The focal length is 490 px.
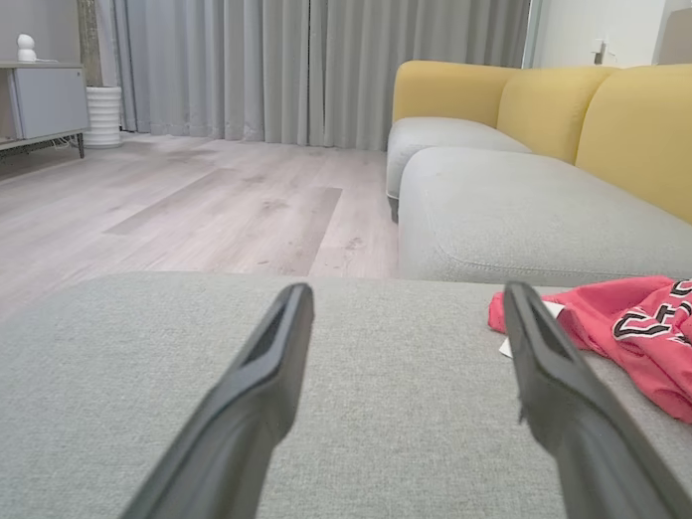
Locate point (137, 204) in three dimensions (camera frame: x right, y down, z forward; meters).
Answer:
(-0.827, -0.221, 2.053)

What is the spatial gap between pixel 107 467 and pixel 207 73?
12.294 feet

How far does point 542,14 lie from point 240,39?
2.077 m

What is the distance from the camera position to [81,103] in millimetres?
2688

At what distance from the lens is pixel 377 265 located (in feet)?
5.035

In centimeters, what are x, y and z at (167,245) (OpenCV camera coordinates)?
(-56.5, -4.6, 163.2)

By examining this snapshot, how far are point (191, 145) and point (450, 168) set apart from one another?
2560mm

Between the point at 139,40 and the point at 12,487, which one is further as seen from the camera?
the point at 139,40

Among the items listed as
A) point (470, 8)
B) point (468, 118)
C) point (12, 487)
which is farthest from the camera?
point (470, 8)

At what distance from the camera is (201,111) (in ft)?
12.158

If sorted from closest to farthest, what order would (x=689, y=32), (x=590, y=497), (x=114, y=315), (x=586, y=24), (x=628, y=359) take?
(x=590, y=497)
(x=628, y=359)
(x=114, y=315)
(x=689, y=32)
(x=586, y=24)

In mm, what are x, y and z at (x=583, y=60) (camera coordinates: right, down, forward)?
(1195, -1012, 2323)

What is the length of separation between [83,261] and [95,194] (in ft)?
2.661

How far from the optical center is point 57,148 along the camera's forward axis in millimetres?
3005

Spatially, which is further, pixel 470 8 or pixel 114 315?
pixel 470 8

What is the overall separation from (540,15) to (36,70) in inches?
113.40

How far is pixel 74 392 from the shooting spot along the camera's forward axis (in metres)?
0.322

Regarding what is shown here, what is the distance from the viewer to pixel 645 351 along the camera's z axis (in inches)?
11.90

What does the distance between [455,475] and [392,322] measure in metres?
0.166

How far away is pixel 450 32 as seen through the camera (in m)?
3.407

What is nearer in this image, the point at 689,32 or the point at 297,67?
the point at 689,32

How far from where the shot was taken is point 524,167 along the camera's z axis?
1.259 meters

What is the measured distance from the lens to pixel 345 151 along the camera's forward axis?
3.558 m
